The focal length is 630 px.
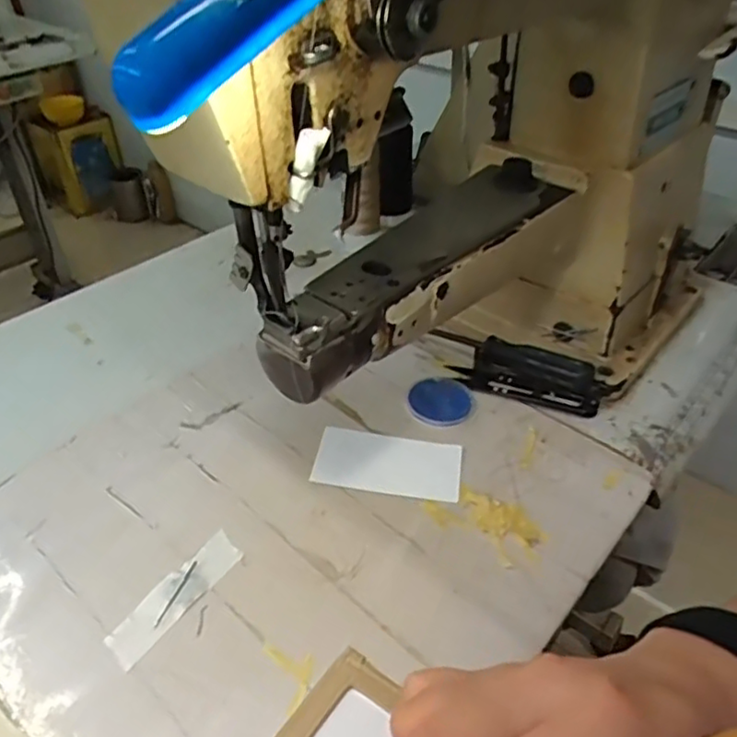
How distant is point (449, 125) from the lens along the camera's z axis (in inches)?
21.77

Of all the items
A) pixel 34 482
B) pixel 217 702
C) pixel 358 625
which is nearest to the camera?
pixel 217 702

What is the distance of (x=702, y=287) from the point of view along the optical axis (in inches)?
23.40

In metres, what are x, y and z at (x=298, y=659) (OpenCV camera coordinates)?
(-0.037, 0.153, 0.332)

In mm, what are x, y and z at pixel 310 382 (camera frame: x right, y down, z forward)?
(-29, 7, 313)

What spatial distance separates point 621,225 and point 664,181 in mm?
181

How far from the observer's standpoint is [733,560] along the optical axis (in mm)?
1342

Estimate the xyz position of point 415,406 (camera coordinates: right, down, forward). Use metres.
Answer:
(0.035, 0.029, 0.468)

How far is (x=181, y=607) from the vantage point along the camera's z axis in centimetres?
34.8

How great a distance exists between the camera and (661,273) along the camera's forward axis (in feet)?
1.682

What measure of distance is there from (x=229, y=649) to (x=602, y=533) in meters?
0.239

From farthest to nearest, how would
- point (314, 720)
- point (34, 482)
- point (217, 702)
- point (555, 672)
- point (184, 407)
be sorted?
1. point (184, 407)
2. point (34, 482)
3. point (217, 702)
4. point (314, 720)
5. point (555, 672)

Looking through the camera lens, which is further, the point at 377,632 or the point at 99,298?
the point at 99,298

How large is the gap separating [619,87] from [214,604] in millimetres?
371

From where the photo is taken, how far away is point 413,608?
1.175 feet

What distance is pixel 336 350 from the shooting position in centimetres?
31.7

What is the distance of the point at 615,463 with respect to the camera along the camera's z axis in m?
0.442

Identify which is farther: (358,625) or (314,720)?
(358,625)

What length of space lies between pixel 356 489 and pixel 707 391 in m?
0.309

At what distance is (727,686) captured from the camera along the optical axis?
0.768 ft

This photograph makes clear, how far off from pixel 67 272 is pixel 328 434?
4.639 ft

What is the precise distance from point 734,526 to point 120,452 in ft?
4.323

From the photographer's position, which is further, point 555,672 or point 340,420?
point 340,420
